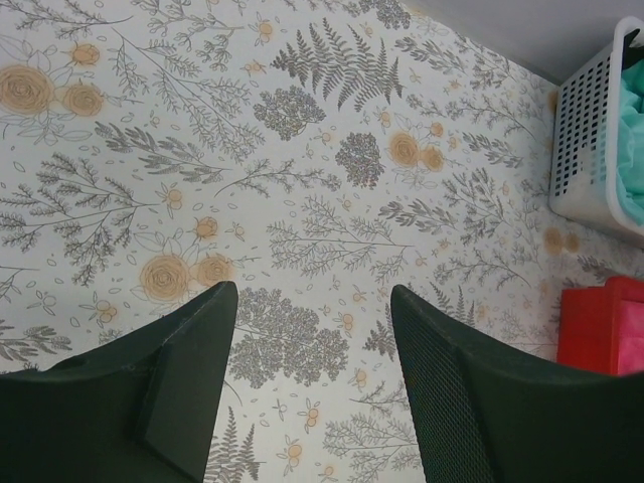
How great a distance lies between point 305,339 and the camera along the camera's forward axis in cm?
37.8

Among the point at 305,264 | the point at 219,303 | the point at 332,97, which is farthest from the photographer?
the point at 332,97

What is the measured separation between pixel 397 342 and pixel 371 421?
0.999ft

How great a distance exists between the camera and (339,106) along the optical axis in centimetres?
41.8

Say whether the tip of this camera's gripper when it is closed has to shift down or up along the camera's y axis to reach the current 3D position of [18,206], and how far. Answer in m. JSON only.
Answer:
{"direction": "up", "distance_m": 0.047}

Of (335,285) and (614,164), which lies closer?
(335,285)

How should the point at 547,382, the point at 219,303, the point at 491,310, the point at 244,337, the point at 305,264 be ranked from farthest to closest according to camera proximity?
the point at 491,310 > the point at 305,264 > the point at 244,337 > the point at 219,303 > the point at 547,382

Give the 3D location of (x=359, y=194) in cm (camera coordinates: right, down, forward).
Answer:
(4.8, -5.3, 41.8)

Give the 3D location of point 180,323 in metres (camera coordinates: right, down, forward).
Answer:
(-0.034, 0.020, 0.100)

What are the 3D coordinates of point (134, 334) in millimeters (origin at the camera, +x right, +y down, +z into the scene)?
(-43, 21, 93)

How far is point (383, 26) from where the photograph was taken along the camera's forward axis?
0.452 m

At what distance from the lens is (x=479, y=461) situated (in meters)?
0.071

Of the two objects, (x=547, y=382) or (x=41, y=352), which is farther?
(x=41, y=352)

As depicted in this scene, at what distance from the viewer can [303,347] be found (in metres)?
0.377

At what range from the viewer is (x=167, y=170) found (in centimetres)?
34.2

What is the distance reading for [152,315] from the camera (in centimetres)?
32.6

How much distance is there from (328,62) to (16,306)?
36.0cm

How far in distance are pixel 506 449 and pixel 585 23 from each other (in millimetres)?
618

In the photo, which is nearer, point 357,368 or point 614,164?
point 357,368

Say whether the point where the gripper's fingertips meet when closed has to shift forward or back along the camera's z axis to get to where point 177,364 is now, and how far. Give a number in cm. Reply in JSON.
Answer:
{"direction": "back", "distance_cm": 6.1}

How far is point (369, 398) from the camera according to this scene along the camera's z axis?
400 millimetres

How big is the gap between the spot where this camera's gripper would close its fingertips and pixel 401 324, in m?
0.038

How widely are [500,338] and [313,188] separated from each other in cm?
29.8

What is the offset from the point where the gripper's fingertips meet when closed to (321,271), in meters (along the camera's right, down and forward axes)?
(0.009, 0.008, 0.243)

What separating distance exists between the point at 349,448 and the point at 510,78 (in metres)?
0.505

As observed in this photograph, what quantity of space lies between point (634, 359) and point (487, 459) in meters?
0.581

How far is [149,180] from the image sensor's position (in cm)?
33.5
